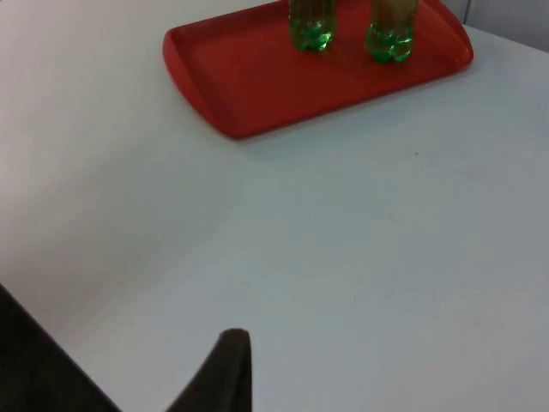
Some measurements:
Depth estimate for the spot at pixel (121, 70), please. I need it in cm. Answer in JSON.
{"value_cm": 70.7}
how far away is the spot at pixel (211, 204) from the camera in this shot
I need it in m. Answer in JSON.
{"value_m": 0.534}
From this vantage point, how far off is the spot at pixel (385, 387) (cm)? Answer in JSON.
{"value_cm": 39.5}
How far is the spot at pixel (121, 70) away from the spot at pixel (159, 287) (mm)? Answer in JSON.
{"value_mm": 367}
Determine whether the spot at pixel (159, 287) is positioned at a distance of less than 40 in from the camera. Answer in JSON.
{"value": true}
